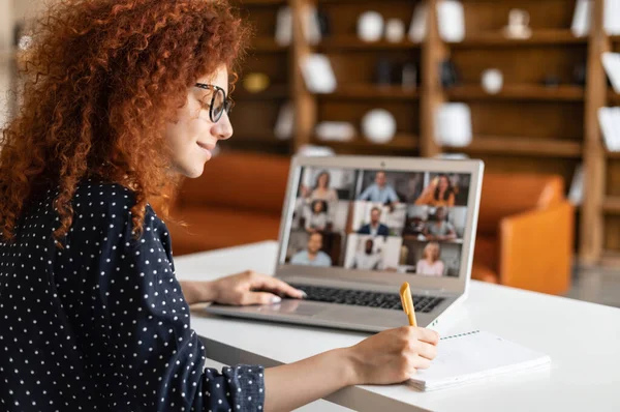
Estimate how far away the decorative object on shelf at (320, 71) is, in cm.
612.5
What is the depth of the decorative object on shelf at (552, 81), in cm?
530.9
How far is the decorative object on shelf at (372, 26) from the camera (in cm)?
589.8
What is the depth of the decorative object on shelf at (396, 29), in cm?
585.2
